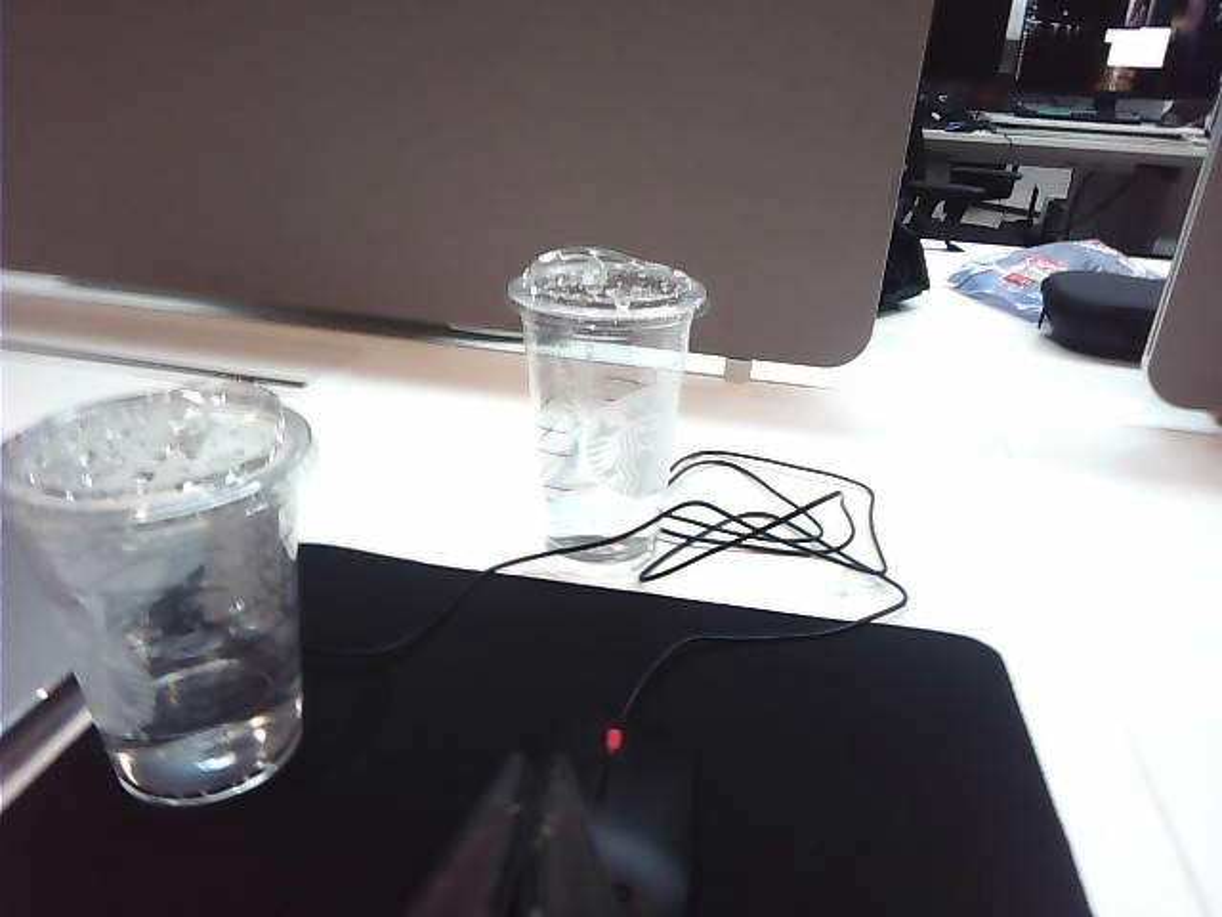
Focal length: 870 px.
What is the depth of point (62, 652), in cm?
34.6
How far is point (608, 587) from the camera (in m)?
0.44
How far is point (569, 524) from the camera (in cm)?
44.5
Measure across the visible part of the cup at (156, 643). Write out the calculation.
Real size ~ 14.1 cm
Edge pixels: (156, 390), (156, 803)
Size in the image = 803 - 390 = 413 px
